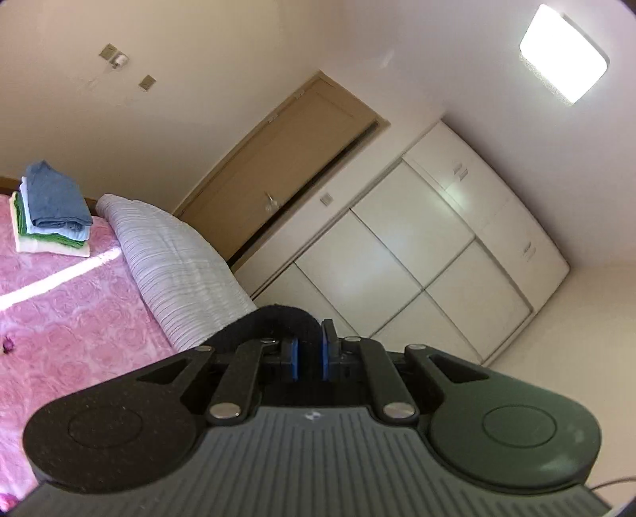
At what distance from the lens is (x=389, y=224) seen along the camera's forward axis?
230.5 cm

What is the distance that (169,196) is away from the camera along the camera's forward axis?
2530mm

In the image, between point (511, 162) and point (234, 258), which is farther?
point (234, 258)

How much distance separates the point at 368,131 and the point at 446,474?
8.409 feet

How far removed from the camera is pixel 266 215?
7.753 feet

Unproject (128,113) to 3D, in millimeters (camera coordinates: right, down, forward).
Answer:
(-1220, -933, 1536)

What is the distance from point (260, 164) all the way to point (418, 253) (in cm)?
151.0

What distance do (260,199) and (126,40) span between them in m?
1.630

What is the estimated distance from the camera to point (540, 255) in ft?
6.751

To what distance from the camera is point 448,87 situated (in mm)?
1837

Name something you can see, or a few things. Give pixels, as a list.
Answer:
- pink bedspread (71, 318)
- striped pillow (174, 262)

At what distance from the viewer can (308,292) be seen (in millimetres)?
2411

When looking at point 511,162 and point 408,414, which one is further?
point 511,162

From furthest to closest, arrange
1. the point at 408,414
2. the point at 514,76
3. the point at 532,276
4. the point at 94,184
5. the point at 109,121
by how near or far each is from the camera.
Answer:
the point at 532,276
the point at 94,184
the point at 109,121
the point at 514,76
the point at 408,414

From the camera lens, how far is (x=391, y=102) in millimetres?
2283

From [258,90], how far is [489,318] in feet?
9.029

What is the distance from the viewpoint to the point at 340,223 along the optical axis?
7.793 ft

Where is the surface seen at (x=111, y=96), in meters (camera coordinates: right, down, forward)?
(-1.234, -0.972, 1.317)
